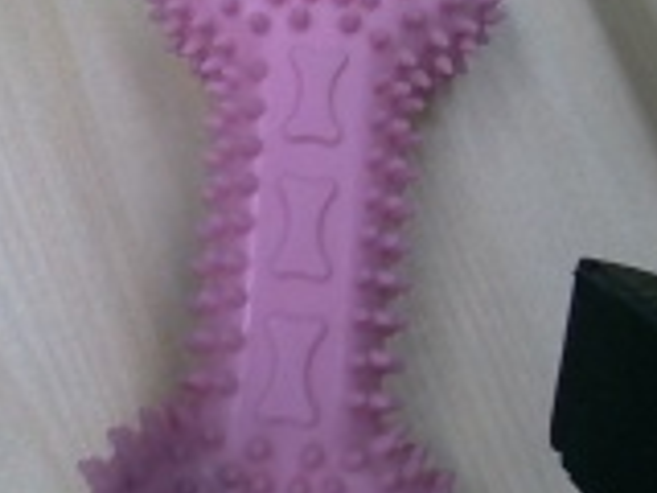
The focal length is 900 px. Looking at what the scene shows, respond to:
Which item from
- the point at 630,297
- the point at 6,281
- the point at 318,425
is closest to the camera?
the point at 630,297

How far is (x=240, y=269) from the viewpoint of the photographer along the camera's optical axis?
0.439 feet

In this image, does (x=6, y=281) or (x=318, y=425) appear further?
(x=6, y=281)

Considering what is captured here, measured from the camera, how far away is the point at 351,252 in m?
0.135

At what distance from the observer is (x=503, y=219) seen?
0.164 m

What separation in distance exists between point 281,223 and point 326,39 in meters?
0.031

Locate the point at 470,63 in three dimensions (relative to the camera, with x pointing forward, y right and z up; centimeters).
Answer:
(16.9, 2.5, 3.3)

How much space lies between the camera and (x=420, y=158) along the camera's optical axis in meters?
0.165

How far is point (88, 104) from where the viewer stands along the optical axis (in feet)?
0.531

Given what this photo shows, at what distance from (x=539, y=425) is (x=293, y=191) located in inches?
2.38

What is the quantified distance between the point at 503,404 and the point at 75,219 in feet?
0.266

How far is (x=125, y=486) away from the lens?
0.416 ft

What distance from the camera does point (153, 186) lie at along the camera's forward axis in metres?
0.160

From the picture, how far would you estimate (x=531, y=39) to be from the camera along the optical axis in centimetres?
17.1

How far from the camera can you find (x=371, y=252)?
13.7cm

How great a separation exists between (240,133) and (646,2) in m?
0.083

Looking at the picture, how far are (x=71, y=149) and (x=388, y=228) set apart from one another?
61mm

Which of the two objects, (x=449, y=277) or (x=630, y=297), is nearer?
(x=630, y=297)

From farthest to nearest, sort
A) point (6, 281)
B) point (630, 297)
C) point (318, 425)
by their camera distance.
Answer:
1. point (6, 281)
2. point (318, 425)
3. point (630, 297)

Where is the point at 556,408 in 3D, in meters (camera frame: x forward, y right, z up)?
(0.114, 0.027, -0.020)

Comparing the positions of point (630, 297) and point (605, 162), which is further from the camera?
point (605, 162)

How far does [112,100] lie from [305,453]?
76 mm

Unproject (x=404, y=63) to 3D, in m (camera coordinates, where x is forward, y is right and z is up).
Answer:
(0.144, 0.011, 0.029)
